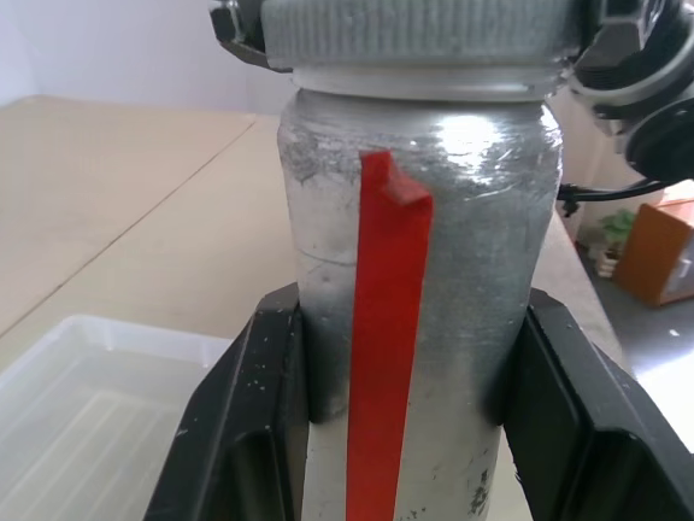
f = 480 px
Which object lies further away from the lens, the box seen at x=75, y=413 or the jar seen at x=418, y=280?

box

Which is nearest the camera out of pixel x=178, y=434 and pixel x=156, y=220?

pixel x=178, y=434

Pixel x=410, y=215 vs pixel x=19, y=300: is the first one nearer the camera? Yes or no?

Yes

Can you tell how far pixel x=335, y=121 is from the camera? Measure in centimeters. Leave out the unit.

6.3

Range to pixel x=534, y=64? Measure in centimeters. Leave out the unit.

5.8

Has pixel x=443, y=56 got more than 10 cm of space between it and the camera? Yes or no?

No

